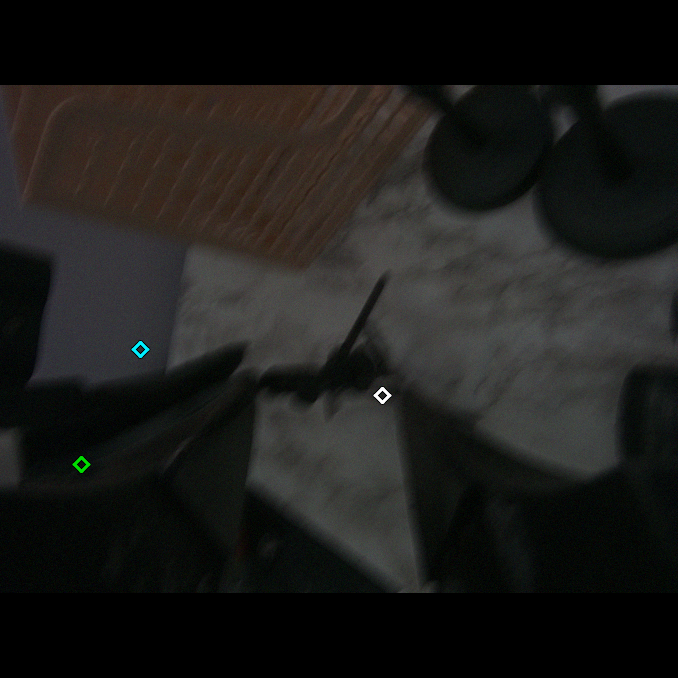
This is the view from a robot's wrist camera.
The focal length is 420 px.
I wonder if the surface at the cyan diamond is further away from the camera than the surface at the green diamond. Yes
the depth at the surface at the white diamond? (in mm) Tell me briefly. Roughly 392 mm from the viewpoint.
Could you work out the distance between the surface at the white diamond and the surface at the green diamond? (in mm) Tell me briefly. Best guess: 250 mm.
